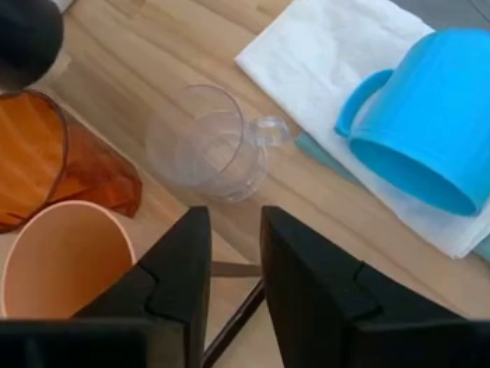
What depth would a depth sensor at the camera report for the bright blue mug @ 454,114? around 24.1 cm
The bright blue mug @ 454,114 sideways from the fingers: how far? right: 12.6 cm
